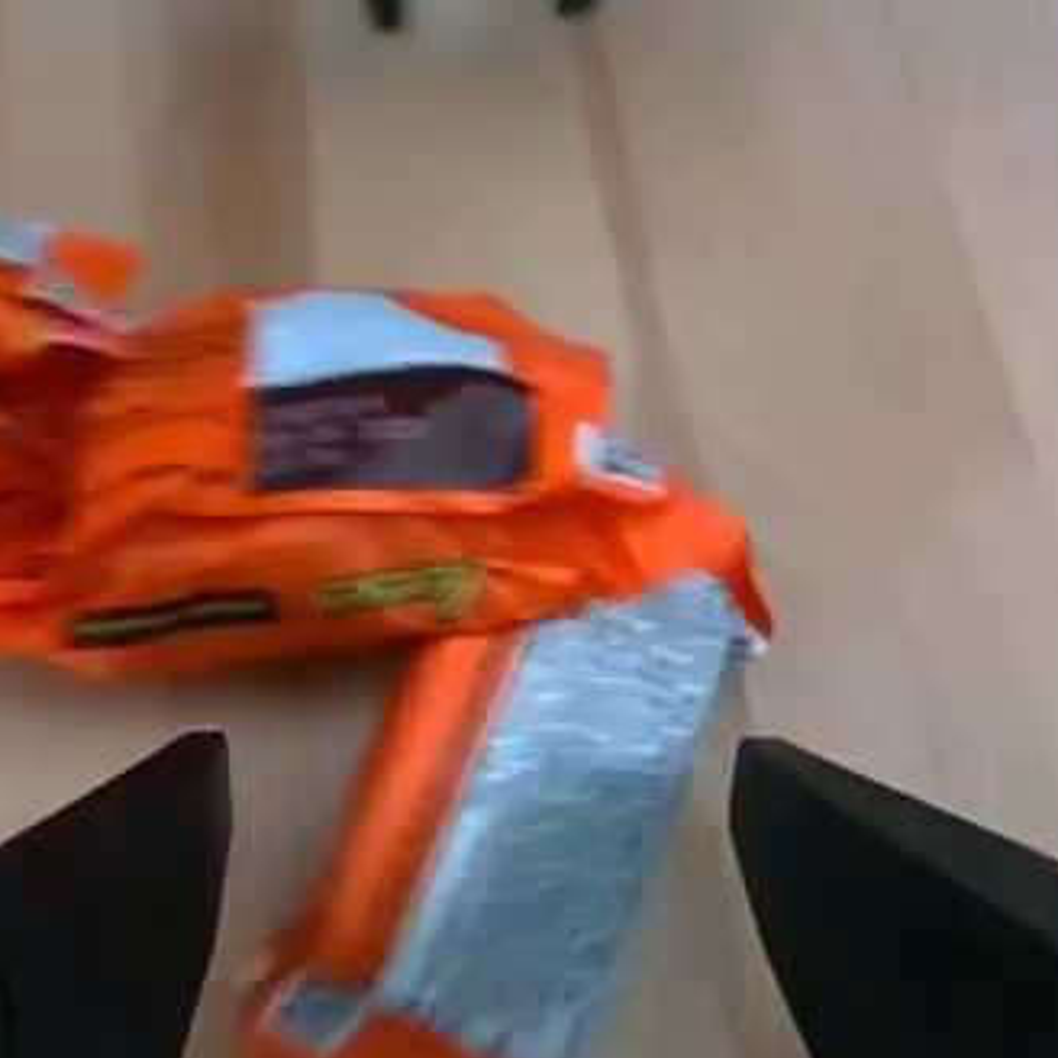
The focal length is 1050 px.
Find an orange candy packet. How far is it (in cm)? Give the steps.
Position in the image: (359, 485)
Opposite edges: (302, 290), (334, 650)
Apparent size = sqrt((334 - 302)^2 + (650 - 290)^2) = 361 px
Real size ≈ 3.9 cm
Depth = focal length * real size / apparent size = 1050 * 3.9 / 361 = 11.3 cm
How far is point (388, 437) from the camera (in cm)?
10.6
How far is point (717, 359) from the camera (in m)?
0.145
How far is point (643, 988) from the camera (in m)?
0.114
